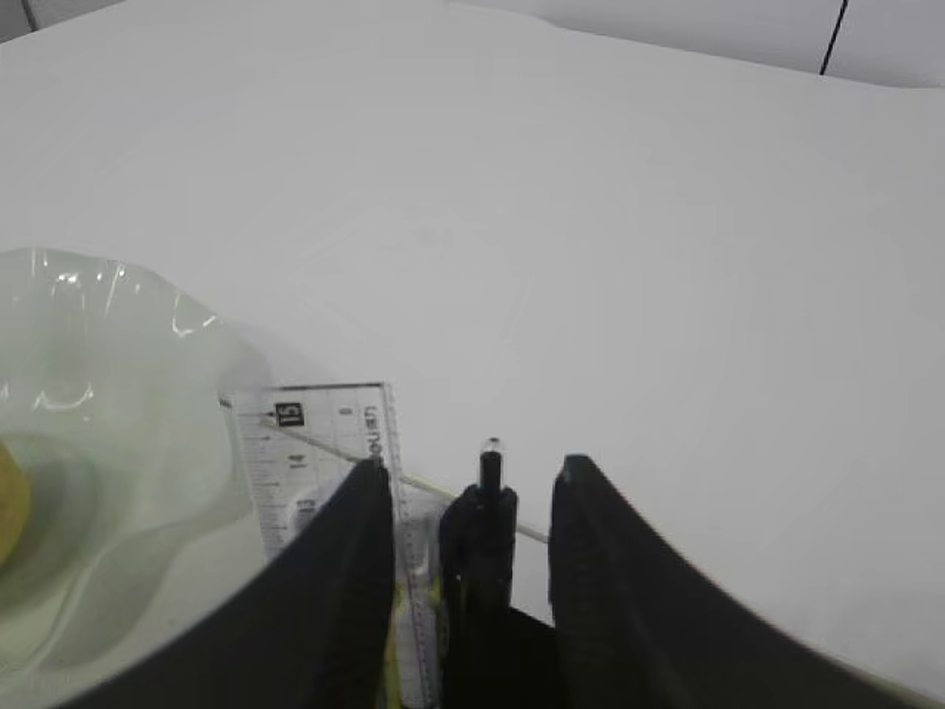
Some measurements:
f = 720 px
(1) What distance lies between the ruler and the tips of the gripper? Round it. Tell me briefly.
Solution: Around 4 centimetres to the ruler.
